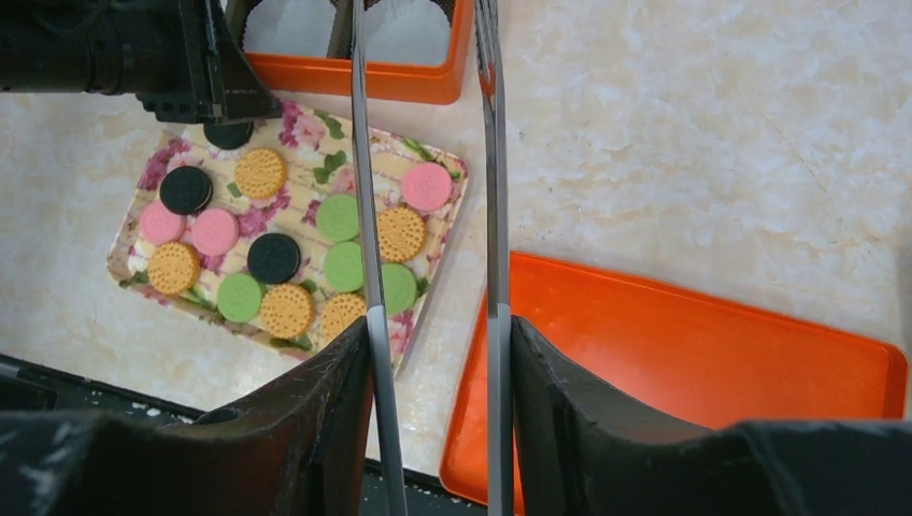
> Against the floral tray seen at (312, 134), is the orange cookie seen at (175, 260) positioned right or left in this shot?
left
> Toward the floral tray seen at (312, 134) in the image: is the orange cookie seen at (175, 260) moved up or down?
up
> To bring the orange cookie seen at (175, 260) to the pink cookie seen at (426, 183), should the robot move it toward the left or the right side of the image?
right
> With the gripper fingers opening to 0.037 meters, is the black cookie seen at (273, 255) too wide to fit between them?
yes
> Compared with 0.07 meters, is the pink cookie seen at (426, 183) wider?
no
